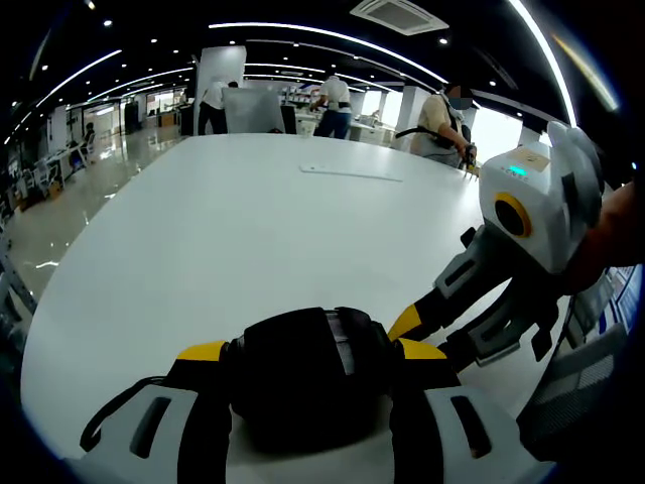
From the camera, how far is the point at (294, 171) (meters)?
Around 0.498 meters.
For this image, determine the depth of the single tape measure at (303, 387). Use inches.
Around 2.7 inches.
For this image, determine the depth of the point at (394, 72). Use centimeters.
Around 392.0 centimeters.
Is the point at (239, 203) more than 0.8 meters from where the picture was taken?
No.
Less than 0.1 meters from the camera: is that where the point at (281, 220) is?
No.
